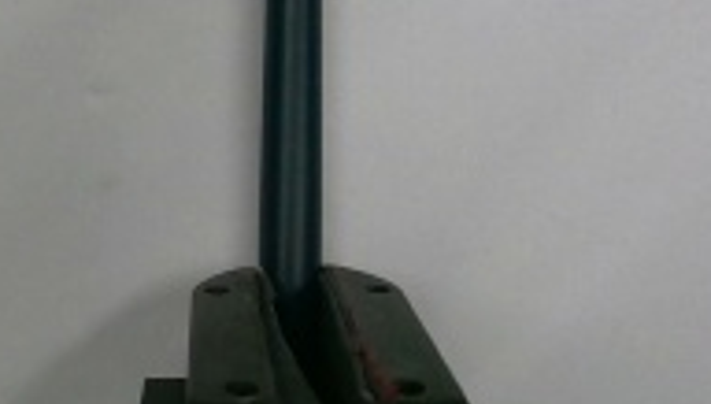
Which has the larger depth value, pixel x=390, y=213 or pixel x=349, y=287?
pixel x=390, y=213
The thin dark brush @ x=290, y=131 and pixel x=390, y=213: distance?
~17 millimetres
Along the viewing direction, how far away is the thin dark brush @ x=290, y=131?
~108 millimetres
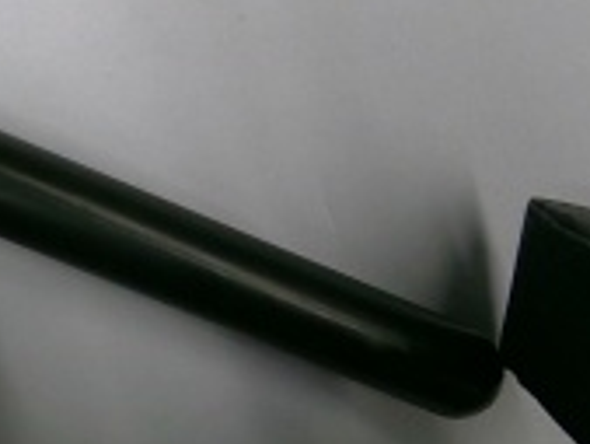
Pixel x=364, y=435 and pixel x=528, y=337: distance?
~27 millimetres
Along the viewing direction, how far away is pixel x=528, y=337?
~93 millimetres
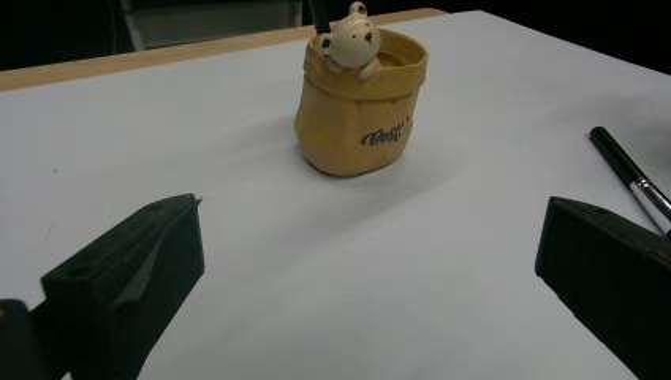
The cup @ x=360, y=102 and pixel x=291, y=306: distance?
~119 millimetres
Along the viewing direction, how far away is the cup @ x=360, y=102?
~201 millimetres
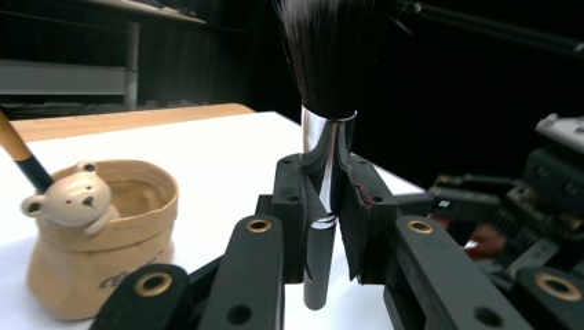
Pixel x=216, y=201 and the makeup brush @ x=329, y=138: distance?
~266 millimetres
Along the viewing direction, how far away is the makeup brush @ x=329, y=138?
~85 millimetres
